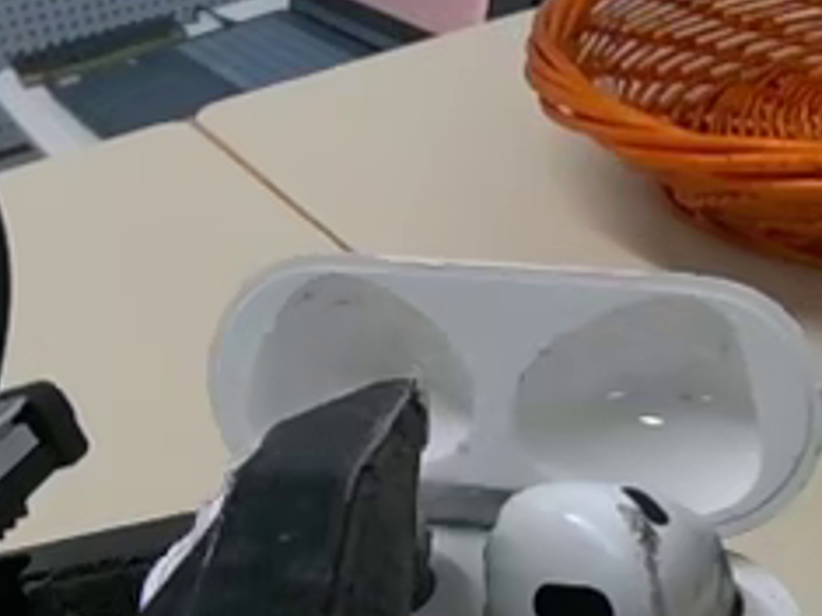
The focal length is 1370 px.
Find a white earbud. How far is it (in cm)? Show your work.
Location: (610, 582)
Endpoints: (487, 589), (732, 589)
Size in pixels = 732 - 487 = 245 px
Actual size ≈ 1.9 cm
Distance = focal length · actual size / size in pixels = 1370 · 1.9 / 245 = 10.6 cm
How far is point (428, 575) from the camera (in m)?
0.107
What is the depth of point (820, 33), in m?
0.610
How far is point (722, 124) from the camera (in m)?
0.564
